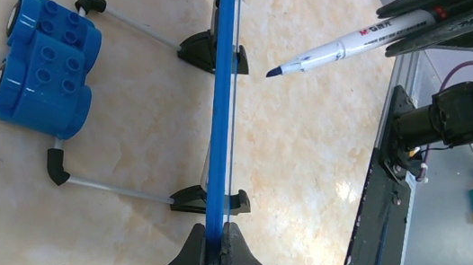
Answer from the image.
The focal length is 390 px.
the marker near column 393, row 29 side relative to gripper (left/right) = right
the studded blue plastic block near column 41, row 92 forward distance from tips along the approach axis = 11.1 centimeters
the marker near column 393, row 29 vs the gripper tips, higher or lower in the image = higher
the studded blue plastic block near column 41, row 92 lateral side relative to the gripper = left
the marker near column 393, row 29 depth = 16.9 centimeters
